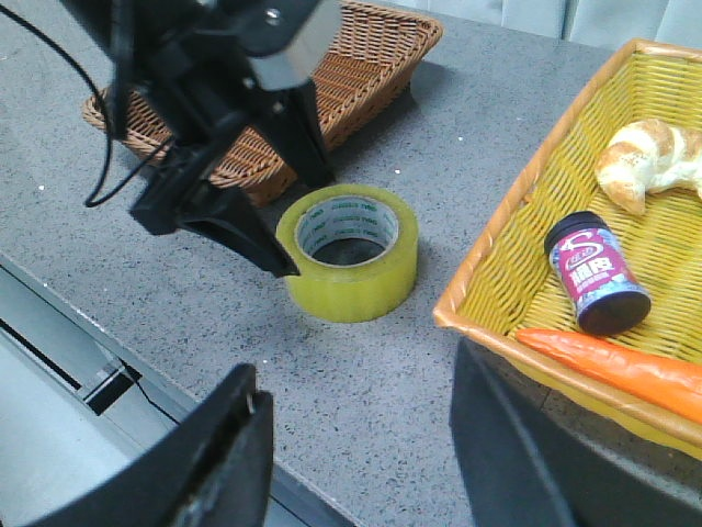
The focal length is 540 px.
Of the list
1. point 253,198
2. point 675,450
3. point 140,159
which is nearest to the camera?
point 675,450

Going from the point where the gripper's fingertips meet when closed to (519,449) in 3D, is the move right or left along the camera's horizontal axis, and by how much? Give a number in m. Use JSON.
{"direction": "right", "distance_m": 0.021}

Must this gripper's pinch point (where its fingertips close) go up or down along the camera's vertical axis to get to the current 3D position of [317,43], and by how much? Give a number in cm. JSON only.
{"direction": "up", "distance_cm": 12.9}

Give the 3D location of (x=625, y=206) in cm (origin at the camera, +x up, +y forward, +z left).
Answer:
(3.6, 44.5, -22.7)

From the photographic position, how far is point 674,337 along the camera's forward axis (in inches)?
14.69

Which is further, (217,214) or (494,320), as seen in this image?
(494,320)

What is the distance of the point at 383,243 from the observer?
0.463 metres

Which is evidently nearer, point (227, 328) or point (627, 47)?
point (227, 328)

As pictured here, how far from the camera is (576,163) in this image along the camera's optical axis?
46.4cm

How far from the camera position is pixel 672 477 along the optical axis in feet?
1.044

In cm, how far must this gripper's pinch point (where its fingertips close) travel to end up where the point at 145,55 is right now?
21.1

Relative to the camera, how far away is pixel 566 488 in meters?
0.067

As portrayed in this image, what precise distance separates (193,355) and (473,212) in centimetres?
26.9

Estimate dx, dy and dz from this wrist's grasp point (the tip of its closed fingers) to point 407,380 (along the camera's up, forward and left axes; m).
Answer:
(-0.058, 0.259, -0.039)

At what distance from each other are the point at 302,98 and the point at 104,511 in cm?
29.5

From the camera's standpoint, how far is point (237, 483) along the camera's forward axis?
0.090 metres

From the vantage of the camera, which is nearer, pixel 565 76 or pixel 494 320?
pixel 494 320

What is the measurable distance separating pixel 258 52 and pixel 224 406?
0.189 m

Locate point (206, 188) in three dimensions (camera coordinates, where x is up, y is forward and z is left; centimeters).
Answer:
(3.4, 29.9, 7.8)

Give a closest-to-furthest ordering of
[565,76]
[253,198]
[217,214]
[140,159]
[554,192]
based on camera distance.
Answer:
[217,214]
[554,192]
[253,198]
[140,159]
[565,76]

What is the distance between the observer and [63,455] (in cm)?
131.5

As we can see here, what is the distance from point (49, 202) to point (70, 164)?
6.3 centimetres

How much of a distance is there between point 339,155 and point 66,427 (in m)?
1.190

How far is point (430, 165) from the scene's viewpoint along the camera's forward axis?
54.3cm

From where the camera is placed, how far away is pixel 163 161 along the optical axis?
11.67 inches

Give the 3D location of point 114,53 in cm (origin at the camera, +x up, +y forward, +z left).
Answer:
(9.0, 24.8, 10.6)

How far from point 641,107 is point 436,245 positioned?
253 millimetres
